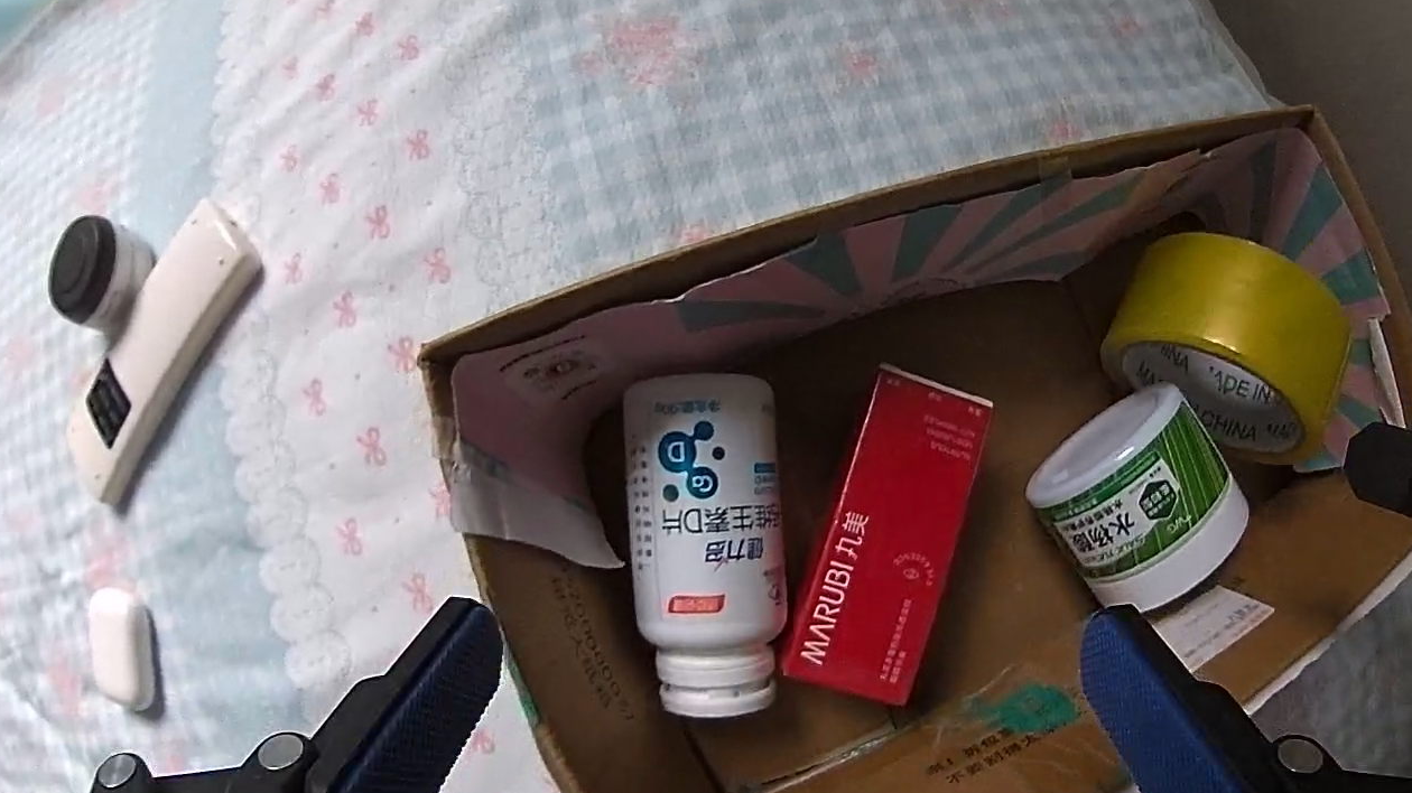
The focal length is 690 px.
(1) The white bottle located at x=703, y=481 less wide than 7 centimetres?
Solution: Yes
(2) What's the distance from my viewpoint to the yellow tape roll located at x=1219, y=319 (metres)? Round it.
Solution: 0.19 metres
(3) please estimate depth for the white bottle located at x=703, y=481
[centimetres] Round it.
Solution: 20 centimetres
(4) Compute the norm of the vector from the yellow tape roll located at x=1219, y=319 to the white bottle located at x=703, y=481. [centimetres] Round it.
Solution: 17 centimetres
